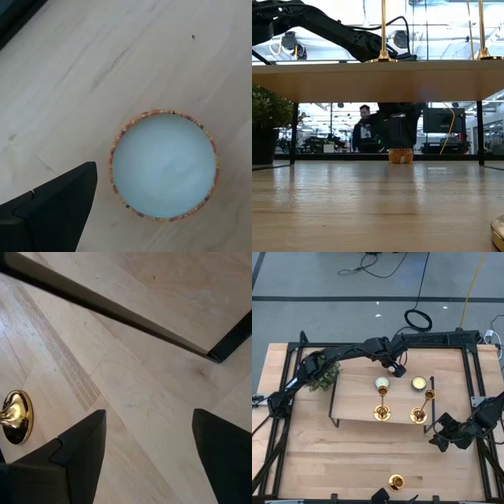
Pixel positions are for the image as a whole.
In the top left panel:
Estimate the tealight located at (164, 164)'s real width, not how big it looks in the image. Use a full sentence.
Answer:
The tealight located at (164, 164) is approximately 5.8cm in width.
In this picture, how far from the camera is the tealight located at (164, 164)? Use a full sentence.
Answer:
The camera's distance to the tealight located at (164, 164) comes out to 12.3cm.
